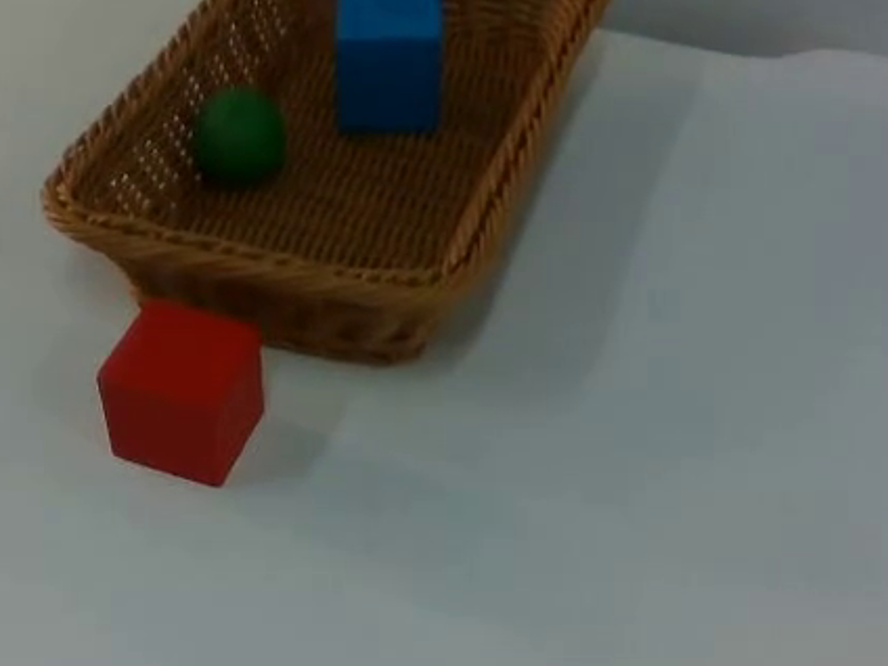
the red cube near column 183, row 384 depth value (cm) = 47.8
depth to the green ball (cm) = 58.9
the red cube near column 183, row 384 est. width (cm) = 6.8
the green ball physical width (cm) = 4.2
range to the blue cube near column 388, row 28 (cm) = 59.7
